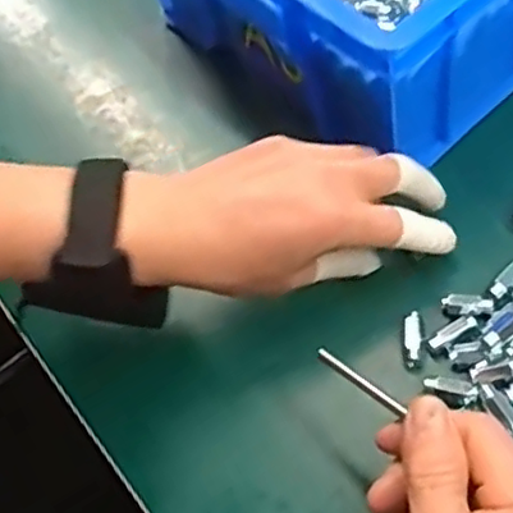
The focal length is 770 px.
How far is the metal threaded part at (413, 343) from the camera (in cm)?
41.2
